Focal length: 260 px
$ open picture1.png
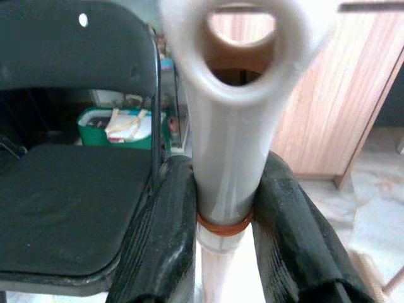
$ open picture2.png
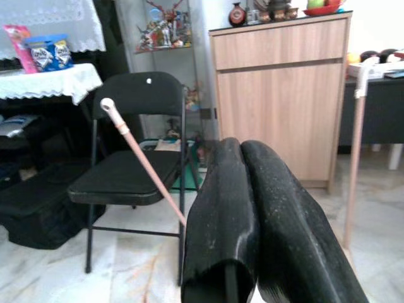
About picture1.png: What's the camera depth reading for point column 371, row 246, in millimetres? 892 millimeters
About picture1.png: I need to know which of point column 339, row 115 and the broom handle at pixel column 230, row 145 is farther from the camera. point column 339, row 115
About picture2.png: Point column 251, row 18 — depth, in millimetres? 1200 millimeters
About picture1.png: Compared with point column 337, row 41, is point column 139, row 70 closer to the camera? yes
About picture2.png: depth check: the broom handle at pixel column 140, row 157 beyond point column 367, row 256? no
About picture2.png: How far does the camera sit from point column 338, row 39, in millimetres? 1059 millimeters
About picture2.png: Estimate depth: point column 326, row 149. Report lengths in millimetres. 1272 millimeters
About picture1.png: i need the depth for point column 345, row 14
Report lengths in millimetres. 678 millimeters
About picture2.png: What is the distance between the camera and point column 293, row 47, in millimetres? 1106 millimeters
